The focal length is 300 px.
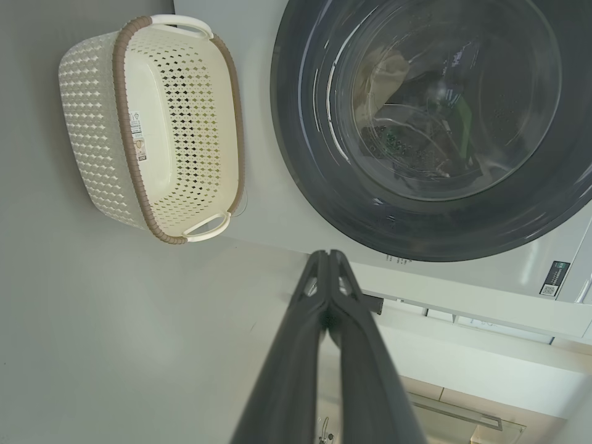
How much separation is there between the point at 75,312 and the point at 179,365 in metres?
0.325

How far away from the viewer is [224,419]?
96.5cm

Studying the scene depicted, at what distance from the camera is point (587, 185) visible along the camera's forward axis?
1.118 ft

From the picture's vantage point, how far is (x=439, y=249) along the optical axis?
45.2 cm

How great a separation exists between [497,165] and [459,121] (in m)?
0.086

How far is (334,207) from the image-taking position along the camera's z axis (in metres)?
0.492

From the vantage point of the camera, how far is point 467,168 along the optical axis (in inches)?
17.08

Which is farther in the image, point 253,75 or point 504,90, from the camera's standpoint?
point 253,75

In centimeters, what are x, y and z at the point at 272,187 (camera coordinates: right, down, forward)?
(-4.2, -6.3, 56.3)

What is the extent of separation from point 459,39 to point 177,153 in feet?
1.648

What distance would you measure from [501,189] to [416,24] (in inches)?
10.60

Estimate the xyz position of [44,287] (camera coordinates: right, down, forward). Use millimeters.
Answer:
(-343, 89, 434)

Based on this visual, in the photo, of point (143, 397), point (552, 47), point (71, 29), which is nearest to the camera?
point (552, 47)

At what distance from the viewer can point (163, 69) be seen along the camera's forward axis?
1.630 ft

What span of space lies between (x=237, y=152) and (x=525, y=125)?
1.518 feet

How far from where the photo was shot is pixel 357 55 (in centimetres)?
44.9

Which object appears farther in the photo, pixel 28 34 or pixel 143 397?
pixel 143 397

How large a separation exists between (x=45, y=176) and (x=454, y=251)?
0.589 meters

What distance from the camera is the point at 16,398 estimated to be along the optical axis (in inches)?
16.22

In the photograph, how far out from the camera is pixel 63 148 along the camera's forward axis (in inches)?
17.00

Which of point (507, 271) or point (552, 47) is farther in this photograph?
point (507, 271)

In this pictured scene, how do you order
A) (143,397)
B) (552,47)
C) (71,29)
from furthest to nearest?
1. (143,397)
2. (71,29)
3. (552,47)

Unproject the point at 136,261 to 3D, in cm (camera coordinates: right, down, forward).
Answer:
(-29.0, 7.3, 57.9)
